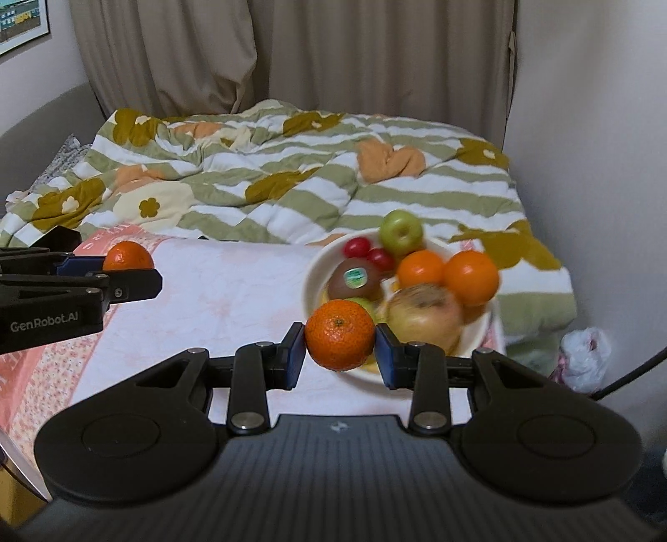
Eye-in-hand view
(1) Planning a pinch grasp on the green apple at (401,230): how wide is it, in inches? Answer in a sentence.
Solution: For the green apple at (401,230), the width is 2.0 in.
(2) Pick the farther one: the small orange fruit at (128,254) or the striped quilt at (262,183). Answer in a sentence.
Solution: Of the pair the small orange fruit at (128,254) and the striped quilt at (262,183), the one farther out is the striped quilt.
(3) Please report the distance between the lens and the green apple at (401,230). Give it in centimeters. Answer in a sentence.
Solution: Measured from the camera, the green apple at (401,230) is 33.8 cm away.
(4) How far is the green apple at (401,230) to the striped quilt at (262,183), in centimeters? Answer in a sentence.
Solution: The distance from the green apple at (401,230) to the striped quilt at (262,183) is 58.6 cm.
